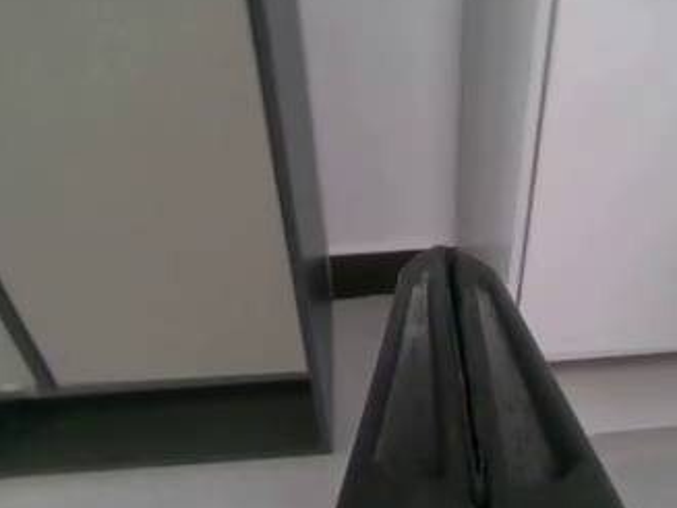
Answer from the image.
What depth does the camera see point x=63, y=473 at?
Roughly 686 millimeters from the viewpoint.
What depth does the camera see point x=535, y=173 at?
Roughly 484 millimeters from the viewpoint.
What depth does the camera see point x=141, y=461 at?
Roughly 677 millimeters from the viewpoint.
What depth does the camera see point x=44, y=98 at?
Roughly 443 millimeters from the viewpoint.
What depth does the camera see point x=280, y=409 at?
Roughly 691 millimeters from the viewpoint.
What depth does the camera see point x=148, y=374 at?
Roughly 596 millimeters from the viewpoint.
